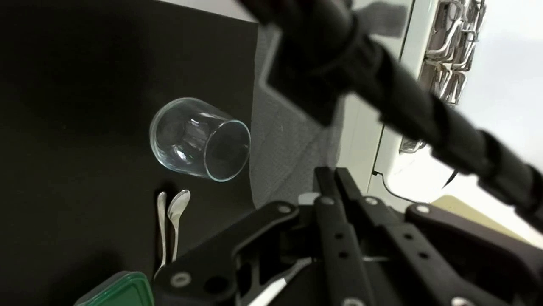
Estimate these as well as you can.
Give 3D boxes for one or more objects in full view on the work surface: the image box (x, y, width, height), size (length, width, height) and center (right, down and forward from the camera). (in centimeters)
- clear drinking glass: [150, 98, 101, 84], [7.3, 6.9, 10.1], [-9.0, -1.7, 35.9] cm

